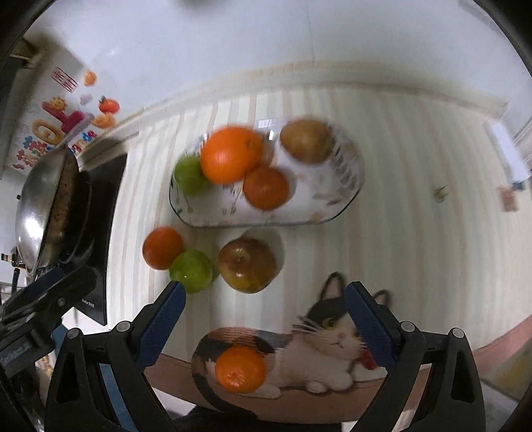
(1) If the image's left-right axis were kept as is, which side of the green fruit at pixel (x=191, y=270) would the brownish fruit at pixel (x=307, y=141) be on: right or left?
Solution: right
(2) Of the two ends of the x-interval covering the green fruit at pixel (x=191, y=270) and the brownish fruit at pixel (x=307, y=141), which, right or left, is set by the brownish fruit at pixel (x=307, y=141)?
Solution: right
